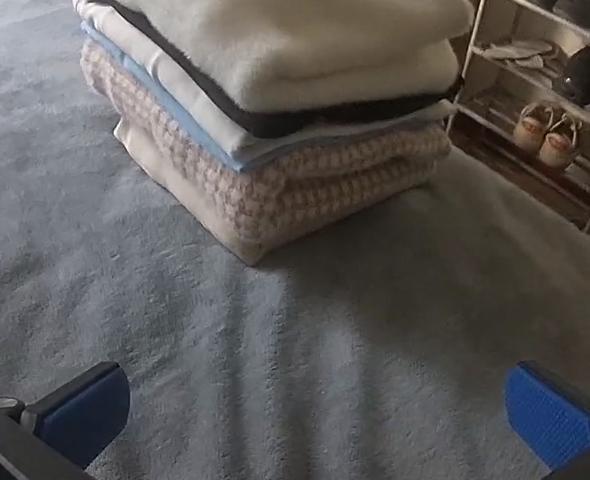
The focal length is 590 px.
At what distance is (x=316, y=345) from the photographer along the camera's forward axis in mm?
397

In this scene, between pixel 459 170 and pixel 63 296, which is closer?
pixel 63 296

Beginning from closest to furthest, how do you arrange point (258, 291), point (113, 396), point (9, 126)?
point (113, 396) → point (258, 291) → point (9, 126)

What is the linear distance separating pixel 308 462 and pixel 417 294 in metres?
0.172

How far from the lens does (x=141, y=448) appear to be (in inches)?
12.85

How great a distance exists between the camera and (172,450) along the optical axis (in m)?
0.328

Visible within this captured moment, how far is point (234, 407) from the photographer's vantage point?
353 mm

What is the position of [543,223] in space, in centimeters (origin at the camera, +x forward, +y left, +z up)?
(55.3, -24.6, 1.6)

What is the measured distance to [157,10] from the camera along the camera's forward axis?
363 millimetres

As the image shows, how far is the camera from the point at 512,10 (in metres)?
1.296

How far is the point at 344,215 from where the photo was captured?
508mm

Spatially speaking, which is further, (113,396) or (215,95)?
(215,95)

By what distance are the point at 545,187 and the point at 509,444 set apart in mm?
1108

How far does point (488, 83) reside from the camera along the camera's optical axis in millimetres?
1425

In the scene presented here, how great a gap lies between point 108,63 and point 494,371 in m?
0.409

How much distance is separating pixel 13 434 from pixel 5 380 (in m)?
0.315

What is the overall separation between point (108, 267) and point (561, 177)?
3.733 ft

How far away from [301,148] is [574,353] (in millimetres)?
262

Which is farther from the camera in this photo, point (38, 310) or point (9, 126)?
point (9, 126)

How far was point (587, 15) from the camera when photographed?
103.6 centimetres

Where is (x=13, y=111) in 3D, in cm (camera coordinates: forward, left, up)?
(59.0, 31.0, 13.9)

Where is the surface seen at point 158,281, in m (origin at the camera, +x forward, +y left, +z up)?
(0.427, 0.100, -0.030)

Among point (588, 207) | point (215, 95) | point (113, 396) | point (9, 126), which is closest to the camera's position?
point (113, 396)
